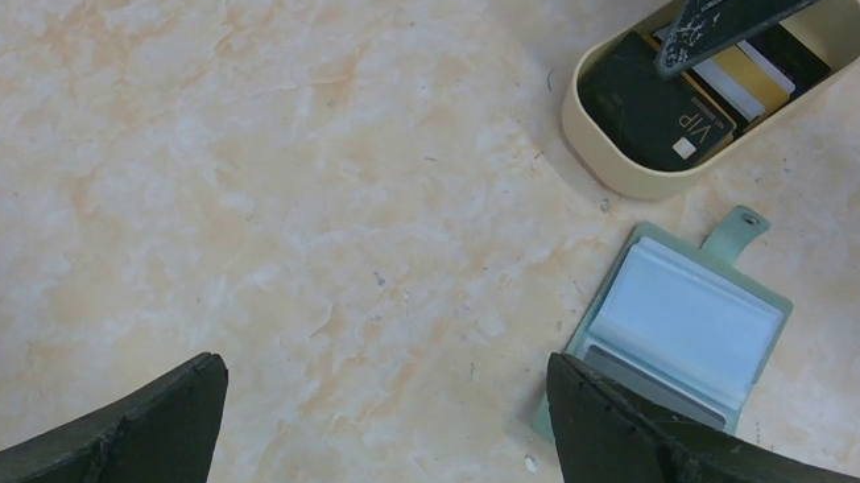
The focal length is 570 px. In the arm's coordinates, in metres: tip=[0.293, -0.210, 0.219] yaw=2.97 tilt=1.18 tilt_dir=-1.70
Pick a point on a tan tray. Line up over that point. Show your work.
Tan tray: at (830, 25)
Where the gripper would land: (416, 432)
Error right in the picture ≈ 0.271 m
Error up in the picture ≈ 0.252 m
Picture right, in the arm's axes = (cos(yaw), sin(yaw)) = (cos(2.97), sin(2.97)) = (-0.985, 0.171)
Picture up, in the arm's axes = (-sin(yaw), cos(yaw)) = (-0.171, -0.985)
Move = error right · picture right + error up · picture up = 0.271 · (-0.985, 0.171) + 0.252 · (-0.171, -0.985) = (-0.310, -0.202) m
Goal = tip + move = (0.293, -0.210) + (-0.310, -0.202) = (-0.017, -0.412) m
Length of the move = √((-0.310)² + (-0.202)²) = 0.370 m
Lined up before moving (within 0.02 m)? 0.370 ≥ 0.02, so no
